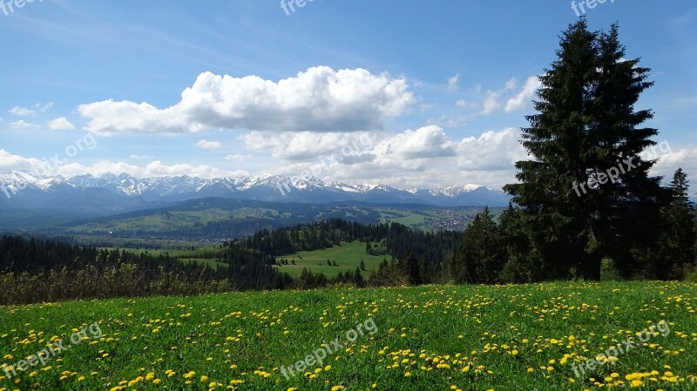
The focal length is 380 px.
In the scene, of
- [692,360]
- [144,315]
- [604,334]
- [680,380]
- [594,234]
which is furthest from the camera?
[594,234]

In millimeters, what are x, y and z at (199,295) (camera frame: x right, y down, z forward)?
(-6204, 4160, 15984)

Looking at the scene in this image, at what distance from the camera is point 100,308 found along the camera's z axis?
41.3ft

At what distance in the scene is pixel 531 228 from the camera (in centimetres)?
2211

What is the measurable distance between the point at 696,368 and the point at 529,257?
18242mm

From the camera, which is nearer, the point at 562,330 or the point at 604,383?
the point at 604,383

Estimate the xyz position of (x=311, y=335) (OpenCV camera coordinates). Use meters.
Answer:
(-0.87, 3.30, 9.07)

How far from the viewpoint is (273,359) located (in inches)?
306

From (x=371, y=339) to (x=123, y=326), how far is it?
6.73 m

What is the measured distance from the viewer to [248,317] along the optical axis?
419 inches

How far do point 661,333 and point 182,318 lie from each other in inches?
451

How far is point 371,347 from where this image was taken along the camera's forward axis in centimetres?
807

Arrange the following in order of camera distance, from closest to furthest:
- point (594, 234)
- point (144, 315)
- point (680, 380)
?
point (680, 380) → point (144, 315) → point (594, 234)

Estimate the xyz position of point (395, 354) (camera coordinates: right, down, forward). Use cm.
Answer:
(90, 303, 732)

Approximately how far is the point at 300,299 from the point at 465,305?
5.25m

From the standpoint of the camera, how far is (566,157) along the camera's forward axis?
20.9 metres

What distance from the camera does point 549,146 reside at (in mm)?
21594

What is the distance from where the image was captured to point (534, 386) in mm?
5840

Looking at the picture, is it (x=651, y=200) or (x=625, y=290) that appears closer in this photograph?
(x=625, y=290)

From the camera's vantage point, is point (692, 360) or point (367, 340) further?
point (367, 340)

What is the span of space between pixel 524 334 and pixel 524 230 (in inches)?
606

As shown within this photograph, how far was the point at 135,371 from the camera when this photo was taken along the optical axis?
286 inches

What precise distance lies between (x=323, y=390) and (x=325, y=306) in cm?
557
